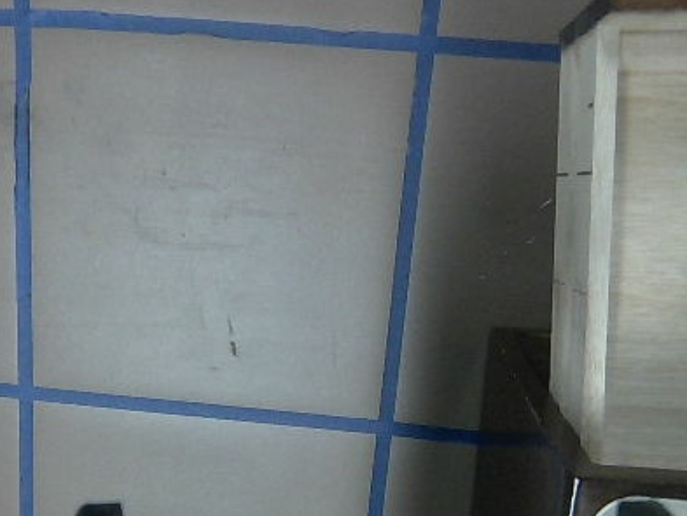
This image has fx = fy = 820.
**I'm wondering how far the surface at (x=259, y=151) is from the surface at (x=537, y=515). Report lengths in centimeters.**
I get 26.4 cm.

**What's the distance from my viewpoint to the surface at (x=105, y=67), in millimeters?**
Maybe 489 mm.

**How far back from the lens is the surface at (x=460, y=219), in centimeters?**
About 49.7 cm from the camera.

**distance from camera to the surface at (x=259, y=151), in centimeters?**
49.5 cm.

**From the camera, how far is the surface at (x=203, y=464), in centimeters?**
53.1 cm or so.

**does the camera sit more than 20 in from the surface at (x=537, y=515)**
no

